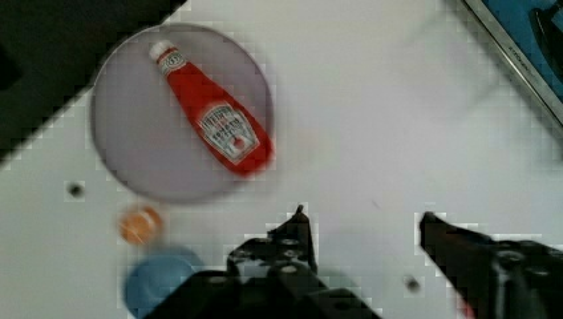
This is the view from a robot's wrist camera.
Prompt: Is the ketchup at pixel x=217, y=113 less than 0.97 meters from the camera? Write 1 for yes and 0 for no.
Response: 1

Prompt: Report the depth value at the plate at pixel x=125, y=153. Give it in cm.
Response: Around 56.0 centimeters.

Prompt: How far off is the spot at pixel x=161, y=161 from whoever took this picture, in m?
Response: Around 0.564 meters.

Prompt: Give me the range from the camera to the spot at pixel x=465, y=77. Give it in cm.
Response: Around 57.8 centimeters.

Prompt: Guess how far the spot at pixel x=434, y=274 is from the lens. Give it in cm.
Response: Around 57.9 centimeters.

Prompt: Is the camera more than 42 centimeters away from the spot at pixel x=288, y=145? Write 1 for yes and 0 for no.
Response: 1

